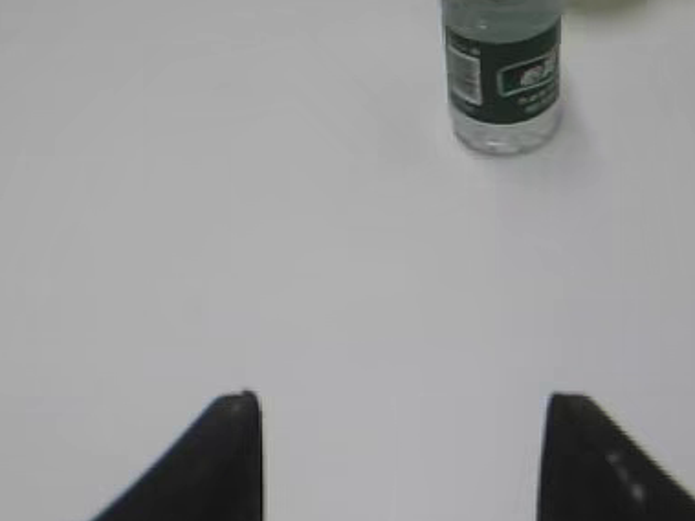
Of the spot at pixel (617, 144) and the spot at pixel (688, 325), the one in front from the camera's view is the spot at pixel (688, 325).
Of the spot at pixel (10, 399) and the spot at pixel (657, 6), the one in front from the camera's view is the spot at pixel (10, 399).
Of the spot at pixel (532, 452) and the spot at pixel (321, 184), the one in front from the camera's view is the spot at pixel (532, 452).
